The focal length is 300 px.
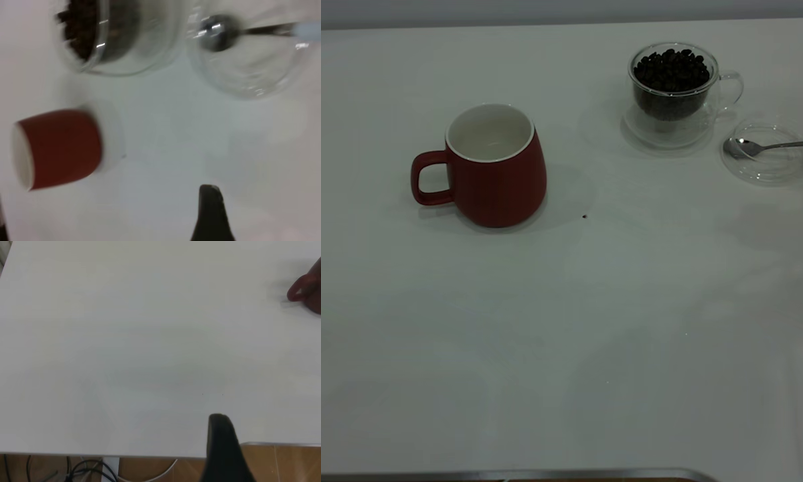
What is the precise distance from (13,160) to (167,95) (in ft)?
0.750

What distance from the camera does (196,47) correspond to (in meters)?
0.251

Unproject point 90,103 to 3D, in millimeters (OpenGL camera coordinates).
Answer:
(-87, 26, -395)

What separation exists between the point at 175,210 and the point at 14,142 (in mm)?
221

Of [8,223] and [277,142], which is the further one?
[8,223]

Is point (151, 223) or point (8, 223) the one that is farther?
point (8, 223)

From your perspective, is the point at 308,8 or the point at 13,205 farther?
the point at 13,205

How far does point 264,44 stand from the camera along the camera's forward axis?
0.208 m

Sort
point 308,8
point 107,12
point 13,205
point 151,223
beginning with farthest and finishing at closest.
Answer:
point 13,205, point 151,223, point 107,12, point 308,8

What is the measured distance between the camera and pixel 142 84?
31.0 centimetres

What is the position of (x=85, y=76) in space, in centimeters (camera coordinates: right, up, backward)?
(-9.2, 6.1, -39.1)

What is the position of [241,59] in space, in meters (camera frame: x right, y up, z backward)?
(0.060, 0.046, -0.222)

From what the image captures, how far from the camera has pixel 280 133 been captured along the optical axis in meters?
0.210

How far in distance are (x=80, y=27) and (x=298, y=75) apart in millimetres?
167

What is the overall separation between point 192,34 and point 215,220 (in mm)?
188

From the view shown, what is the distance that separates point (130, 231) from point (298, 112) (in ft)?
0.841

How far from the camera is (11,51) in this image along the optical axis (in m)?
0.579

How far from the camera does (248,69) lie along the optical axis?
0.220 metres

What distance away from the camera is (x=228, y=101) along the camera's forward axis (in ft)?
0.775

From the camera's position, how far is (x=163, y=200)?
0.316 meters

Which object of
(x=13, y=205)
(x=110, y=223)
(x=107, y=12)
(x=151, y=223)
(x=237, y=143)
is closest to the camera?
(x=107, y=12)

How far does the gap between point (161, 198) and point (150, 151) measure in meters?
0.049

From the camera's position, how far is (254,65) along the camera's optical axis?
0.708 ft
